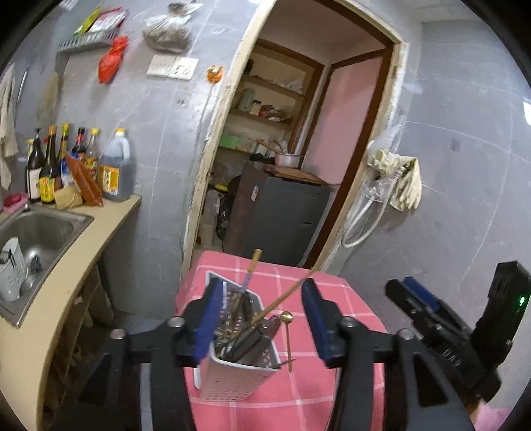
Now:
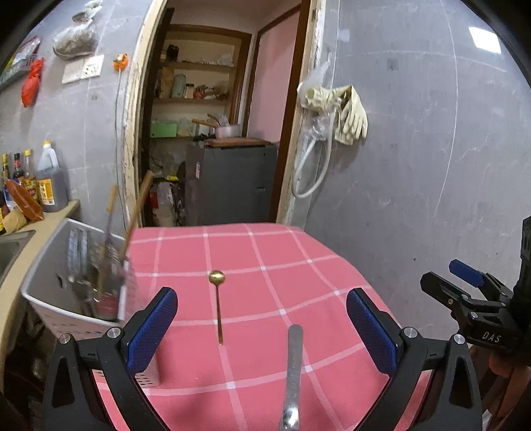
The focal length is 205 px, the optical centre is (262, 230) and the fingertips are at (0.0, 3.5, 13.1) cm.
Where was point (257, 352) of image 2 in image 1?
[316, 380]
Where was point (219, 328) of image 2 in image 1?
[289, 359]
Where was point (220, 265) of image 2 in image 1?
[288, 305]
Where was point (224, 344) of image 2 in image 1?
[293, 372]
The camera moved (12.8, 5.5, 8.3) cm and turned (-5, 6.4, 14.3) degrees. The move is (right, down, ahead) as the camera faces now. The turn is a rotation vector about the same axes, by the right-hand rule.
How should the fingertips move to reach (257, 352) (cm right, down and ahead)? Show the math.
Same point in image 1: (316, 380)
Lens distortion: too large to triangulate
Depth ≈ 23.3 cm
Right of the camera ≈ -0.6 cm
Down from the camera ≈ 15.8 cm
From the fingertips = (right, down, depth) - fingertips = (-0.6, 15.8, 23.3) - (0.0, 3.5, 13.1) = (-0.6, 12.3, 10.2) cm
Would closing now pinch that exact spot? no
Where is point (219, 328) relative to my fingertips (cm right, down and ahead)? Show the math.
Same point in image 1: (289, 359)
Lens distortion: too large to triangulate
Depth ≈ 26.2 cm
Right of the camera ≈ -6.1 cm
Down from the camera ≈ 13.8 cm
From the fingertips = (right, down, depth) - fingertips = (-6.1, 13.8, 26.2) - (0.0, 3.5, 13.1) = (-6.1, 10.3, 13.1) cm
Would closing now pinch that exact spot? no
